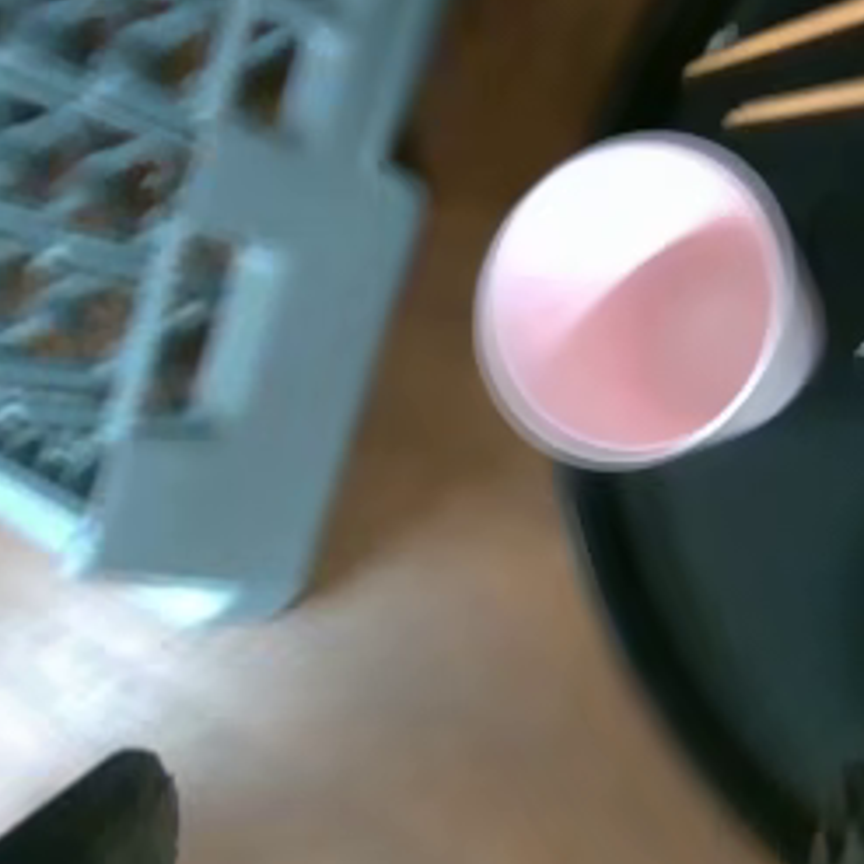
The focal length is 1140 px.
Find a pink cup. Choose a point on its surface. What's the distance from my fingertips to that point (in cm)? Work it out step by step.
Where the fingertips would meet: at (484, 812), depth ≈ 9.5 cm
Pink cup: at (648, 323), depth ≈ 30.6 cm
Forward = object depth − fingertip depth = 30.6 − 9.5 = 21.1 cm
Right of the fingertips ≈ 4.4 cm
Down from the fingertips ≈ -5.4 cm
Total distance = √(forward² + right² + down²) = √(21.1² + 4.4² + (-5.4)²) = 22.2 cm
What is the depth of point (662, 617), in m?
0.347
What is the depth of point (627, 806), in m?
0.352
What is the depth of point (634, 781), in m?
0.352
